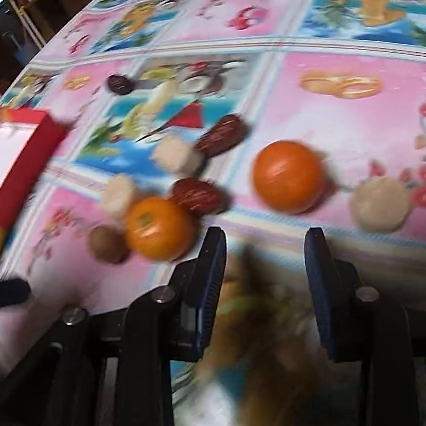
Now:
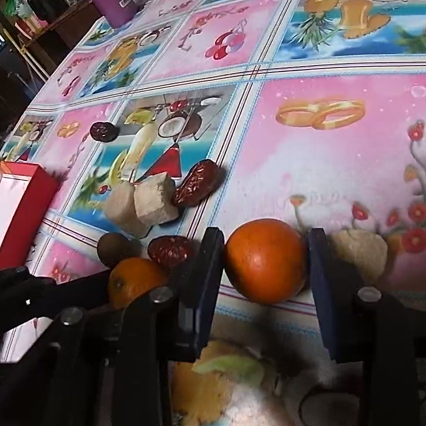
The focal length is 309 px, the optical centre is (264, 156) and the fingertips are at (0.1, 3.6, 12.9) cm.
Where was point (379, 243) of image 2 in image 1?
[399, 192]
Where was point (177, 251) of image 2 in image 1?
[202, 193]
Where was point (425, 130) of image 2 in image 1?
out of view
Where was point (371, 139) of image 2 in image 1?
[387, 111]
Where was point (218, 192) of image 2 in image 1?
[243, 144]
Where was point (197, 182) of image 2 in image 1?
[224, 132]
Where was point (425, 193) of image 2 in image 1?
out of view
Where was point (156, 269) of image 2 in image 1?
[181, 210]
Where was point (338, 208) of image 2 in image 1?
[357, 165]
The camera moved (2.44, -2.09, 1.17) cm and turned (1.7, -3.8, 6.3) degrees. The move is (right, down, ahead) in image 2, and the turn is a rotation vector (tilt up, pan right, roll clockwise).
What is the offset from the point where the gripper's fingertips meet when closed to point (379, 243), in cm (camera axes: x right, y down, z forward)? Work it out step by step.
Same point in image 1: (399, 192)
Lens distortion: too large to triangulate
Estimated depth ≈ 10.9 cm
Right of the camera ≈ 4.4 cm
Down from the camera ≈ 3.3 cm
From the fingertips = (right, down, depth) - fingertips = (4.4, 3.3, 10.9) - (0.1, 3.6, 12.9) = (4.3, -0.3, -2.0) cm
Is that point where the fingertips would close? maybe
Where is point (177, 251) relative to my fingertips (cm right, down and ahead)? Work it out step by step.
Same point in image 1: (202, 193)
Lens distortion: too large to triangulate
Estimated depth ≈ 13.8 cm
Right of the camera ≈ -4.2 cm
Down from the camera ≈ 4.5 cm
From the fingertips = (right, down, depth) - fingertips = (-4.2, 4.5, 13.8) - (0.1, 3.6, 12.9) = (-4.3, 0.9, 0.9) cm
Is that point where the fingertips would close? maybe
